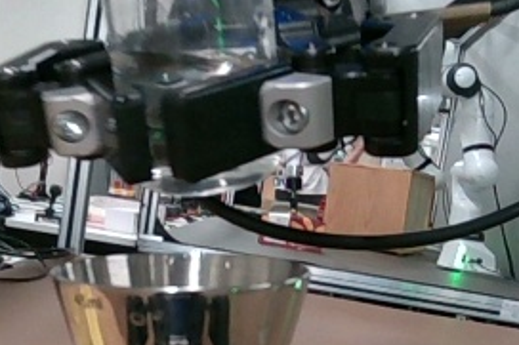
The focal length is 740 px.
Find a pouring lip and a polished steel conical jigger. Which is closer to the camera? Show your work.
Pouring lip: pixel (189, 271), depth ≈ 14.3 cm
Polished steel conical jigger: pixel (180, 336), depth ≈ 11.1 cm
Depths: 11.1 < 14.3
Closer: polished steel conical jigger
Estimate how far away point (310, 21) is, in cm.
23.6
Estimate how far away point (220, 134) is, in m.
0.214
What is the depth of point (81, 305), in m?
0.116
